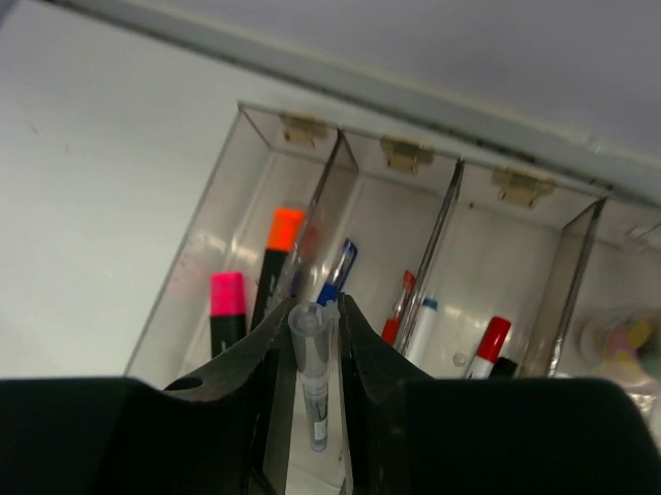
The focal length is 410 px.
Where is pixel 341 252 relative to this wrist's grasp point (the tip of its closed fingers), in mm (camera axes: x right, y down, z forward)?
(12, -18, 161)

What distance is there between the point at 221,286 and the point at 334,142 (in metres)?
0.136

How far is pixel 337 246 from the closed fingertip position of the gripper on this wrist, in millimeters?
166

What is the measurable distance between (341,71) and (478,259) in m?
0.205

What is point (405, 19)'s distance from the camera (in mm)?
278

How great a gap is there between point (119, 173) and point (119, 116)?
0.205 feet

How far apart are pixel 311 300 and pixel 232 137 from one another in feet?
0.427

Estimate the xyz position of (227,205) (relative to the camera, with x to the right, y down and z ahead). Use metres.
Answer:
(-0.079, -0.034, 0.310)

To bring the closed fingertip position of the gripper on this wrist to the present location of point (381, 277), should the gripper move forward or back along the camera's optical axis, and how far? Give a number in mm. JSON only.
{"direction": "forward", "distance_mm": 153}

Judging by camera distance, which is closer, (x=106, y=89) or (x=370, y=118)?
(x=370, y=118)

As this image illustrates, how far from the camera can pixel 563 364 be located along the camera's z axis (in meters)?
0.261

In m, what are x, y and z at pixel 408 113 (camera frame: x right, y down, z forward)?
(0.064, -0.115, 0.341)

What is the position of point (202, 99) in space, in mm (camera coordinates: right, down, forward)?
(-120, -140, 377)

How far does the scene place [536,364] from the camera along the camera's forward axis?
0.256 m

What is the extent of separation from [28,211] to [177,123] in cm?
17.0

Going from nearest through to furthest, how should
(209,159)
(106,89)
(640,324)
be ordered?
(640,324), (209,159), (106,89)

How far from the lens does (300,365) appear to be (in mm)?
126

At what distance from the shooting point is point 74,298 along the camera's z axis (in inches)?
14.00

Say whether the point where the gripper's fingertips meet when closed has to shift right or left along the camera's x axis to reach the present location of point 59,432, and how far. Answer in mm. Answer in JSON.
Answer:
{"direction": "left", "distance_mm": 16}

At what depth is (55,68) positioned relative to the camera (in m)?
0.427

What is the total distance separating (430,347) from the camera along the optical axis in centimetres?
28.2

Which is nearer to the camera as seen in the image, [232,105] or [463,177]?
[463,177]

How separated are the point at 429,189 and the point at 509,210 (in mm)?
59

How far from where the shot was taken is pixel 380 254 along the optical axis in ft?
1.006

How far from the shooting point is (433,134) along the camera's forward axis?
1.095ft

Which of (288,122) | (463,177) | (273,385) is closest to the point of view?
(273,385)

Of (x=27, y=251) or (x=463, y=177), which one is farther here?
(x=27, y=251)
